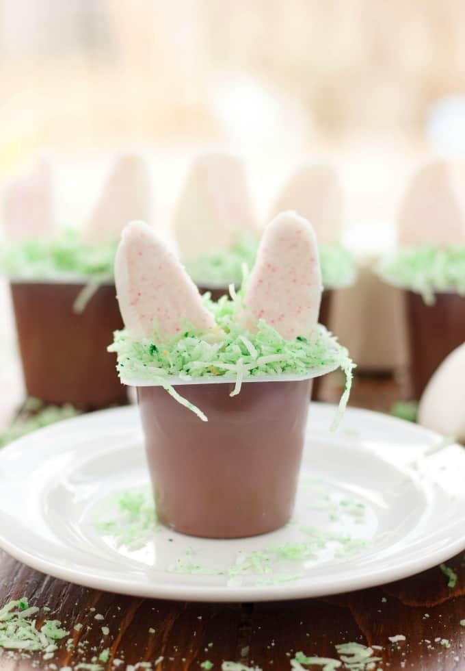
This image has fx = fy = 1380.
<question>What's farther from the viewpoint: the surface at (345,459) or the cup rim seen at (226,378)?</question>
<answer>the surface at (345,459)</answer>
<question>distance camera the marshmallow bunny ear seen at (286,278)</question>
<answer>About 45.4 centimetres.</answer>
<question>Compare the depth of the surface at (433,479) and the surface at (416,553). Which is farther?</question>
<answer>The surface at (433,479) is more distant.</answer>
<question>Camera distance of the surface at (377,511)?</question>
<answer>48.0 centimetres from the camera.</answer>
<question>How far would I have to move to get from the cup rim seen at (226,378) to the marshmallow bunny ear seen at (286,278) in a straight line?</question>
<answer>Looks like 4.3 centimetres.</answer>
